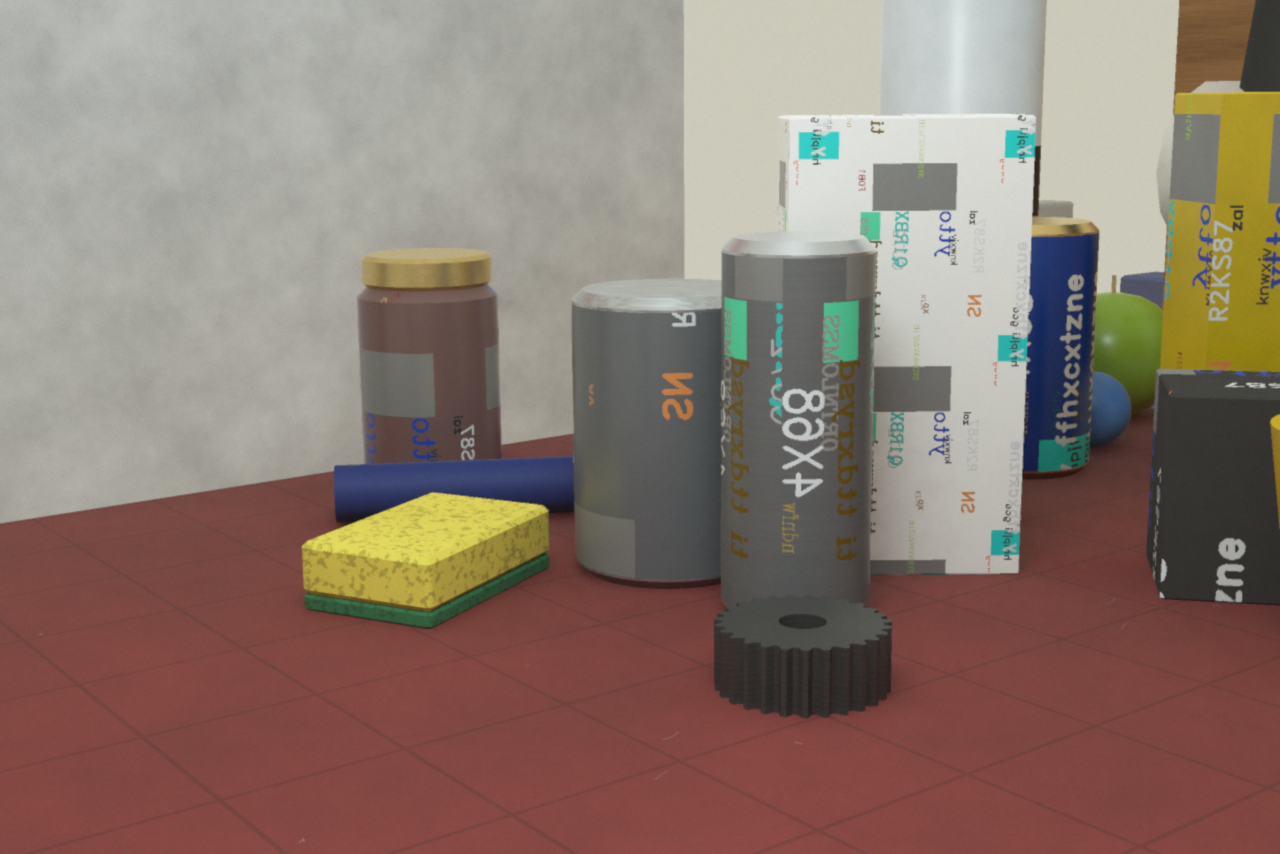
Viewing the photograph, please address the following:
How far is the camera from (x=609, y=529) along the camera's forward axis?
0.609 metres

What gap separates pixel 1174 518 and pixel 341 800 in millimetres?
321

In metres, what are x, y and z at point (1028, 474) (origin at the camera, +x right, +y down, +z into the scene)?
(0.186, 0.023, 0.776)

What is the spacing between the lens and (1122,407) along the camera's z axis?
2.733 ft

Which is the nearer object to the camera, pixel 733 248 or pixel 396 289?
pixel 733 248

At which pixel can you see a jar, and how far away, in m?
(429, 356), 0.754 m

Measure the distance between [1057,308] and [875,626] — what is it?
0.313 metres

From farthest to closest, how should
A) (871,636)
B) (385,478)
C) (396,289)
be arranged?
1. (396,289)
2. (385,478)
3. (871,636)

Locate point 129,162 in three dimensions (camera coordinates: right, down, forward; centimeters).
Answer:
(-32.2, -16.7, 102.1)

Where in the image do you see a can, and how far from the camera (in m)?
(797, 415), 0.543 m

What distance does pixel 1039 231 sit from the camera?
0.754 metres

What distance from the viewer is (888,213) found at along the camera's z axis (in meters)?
0.597

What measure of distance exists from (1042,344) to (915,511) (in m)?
0.181

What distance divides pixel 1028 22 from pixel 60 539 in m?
0.543

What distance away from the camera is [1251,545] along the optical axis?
1.907 feet

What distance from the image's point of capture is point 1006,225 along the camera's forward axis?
598mm

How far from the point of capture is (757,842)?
401mm

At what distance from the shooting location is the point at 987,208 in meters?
0.597

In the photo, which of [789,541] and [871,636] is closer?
[871,636]
